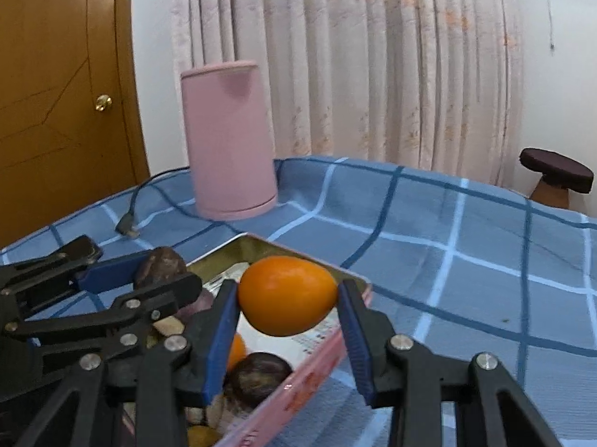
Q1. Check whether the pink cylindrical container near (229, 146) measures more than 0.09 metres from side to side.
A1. Yep.

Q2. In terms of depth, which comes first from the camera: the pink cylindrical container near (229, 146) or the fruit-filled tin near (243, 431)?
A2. The fruit-filled tin, it seems.

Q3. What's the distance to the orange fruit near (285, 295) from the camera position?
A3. I'd say 10.7 centimetres.

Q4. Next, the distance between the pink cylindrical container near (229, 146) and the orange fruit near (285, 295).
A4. Around 32.5 centimetres.

